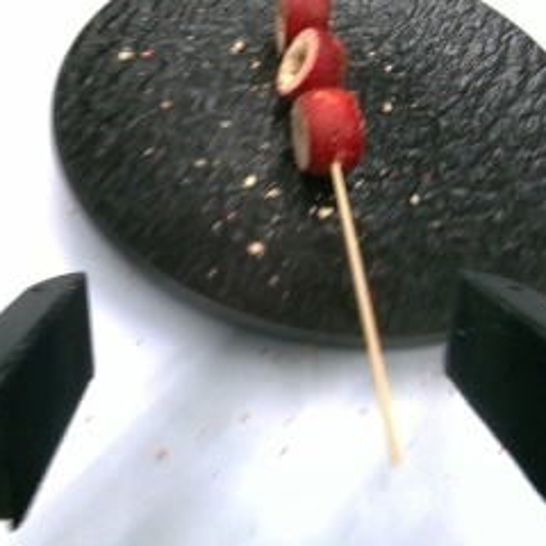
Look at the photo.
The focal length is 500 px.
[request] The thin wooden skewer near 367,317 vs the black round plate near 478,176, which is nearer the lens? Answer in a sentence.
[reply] Comparing how far the thin wooden skewer near 367,317 and the black round plate near 478,176 are from the camera, the nearer is the thin wooden skewer.
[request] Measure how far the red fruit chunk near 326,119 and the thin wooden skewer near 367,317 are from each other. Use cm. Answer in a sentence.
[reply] Measured point to point, the red fruit chunk near 326,119 and the thin wooden skewer near 367,317 are 7.2 centimetres apart.
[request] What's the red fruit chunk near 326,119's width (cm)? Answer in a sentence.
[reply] A grasp on the red fruit chunk near 326,119 requires a jaw opening of about 2.6 centimetres.
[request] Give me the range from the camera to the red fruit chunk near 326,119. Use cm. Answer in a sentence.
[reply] The red fruit chunk near 326,119 has a depth from the camera of 17.1 centimetres.
